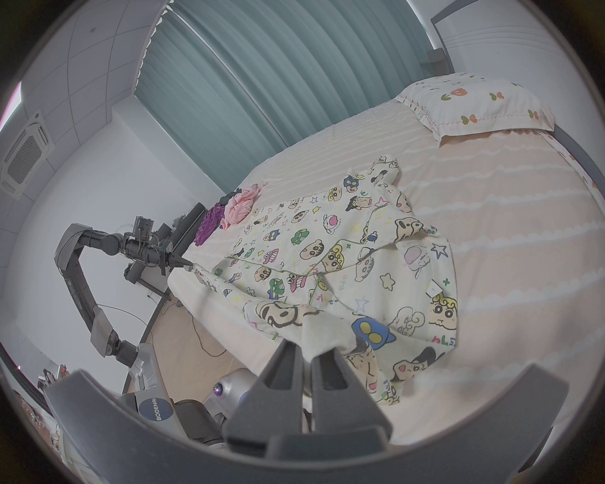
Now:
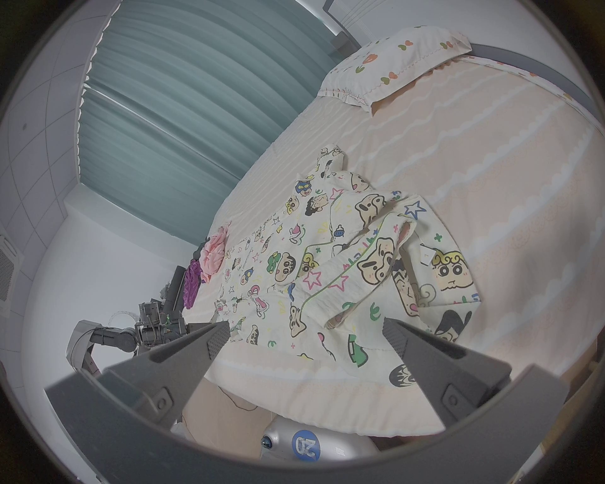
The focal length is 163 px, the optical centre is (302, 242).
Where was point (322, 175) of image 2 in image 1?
[373, 180]
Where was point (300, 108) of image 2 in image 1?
[373, 103]
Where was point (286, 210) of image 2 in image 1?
[327, 196]
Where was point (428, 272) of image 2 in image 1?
[426, 304]
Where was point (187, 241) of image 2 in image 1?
[216, 183]
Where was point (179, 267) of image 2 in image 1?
[199, 204]
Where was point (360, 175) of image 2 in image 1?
[406, 197]
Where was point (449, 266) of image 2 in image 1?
[444, 308]
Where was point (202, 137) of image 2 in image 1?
[268, 92]
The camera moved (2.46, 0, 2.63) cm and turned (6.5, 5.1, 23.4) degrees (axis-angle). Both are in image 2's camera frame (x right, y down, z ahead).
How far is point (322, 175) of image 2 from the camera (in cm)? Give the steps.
In image 1: (373, 180)
Lens distortion: small
Without the rotation = (373, 180) rotated by (-6.5, -5.1, -23.4) degrees = (330, 183)
Disparity in x = 330 - 322 = 8 px, too small to triangulate
Estimated depth ≈ 32.5 cm
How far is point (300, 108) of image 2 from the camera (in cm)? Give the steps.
In image 1: (373, 103)
Lens distortion: too large to triangulate
Estimated depth ≈ 119.1 cm
